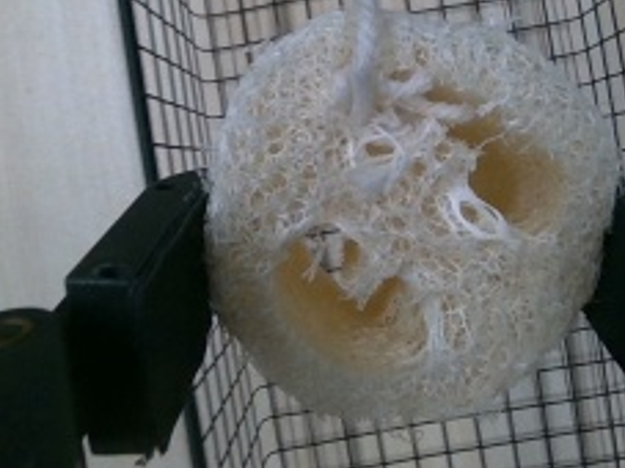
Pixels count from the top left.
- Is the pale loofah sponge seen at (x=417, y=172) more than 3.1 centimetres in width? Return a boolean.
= True
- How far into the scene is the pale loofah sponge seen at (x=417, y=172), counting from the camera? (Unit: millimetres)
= 71
